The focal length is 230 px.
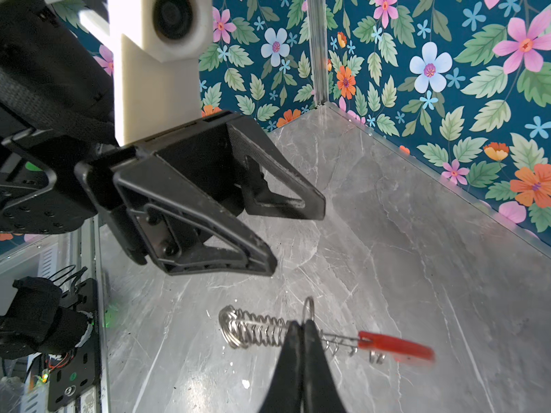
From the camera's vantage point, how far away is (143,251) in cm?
14.6

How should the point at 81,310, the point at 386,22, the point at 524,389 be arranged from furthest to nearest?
1. the point at 81,310
2. the point at 386,22
3. the point at 524,389

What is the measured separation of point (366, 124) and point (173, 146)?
645mm

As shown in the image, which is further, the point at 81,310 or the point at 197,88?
the point at 81,310

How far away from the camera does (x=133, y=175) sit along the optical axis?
4.42 inches

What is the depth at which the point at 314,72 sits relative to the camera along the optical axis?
720 millimetres

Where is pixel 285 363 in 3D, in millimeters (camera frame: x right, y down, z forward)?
(4, 44, 71)

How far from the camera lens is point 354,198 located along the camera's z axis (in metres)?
0.504

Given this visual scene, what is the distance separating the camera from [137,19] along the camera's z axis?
96 mm

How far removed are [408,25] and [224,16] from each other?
0.405 meters

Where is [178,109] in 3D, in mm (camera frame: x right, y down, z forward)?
(-56, -54, 142)

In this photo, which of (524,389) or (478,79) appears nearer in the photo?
(524,389)

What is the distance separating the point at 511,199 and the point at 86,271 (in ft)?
2.855

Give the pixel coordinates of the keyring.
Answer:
[261, 332]

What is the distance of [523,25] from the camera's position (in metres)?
0.279

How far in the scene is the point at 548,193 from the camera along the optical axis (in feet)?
1.104

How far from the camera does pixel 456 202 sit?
0.440m

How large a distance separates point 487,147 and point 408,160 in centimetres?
16.8
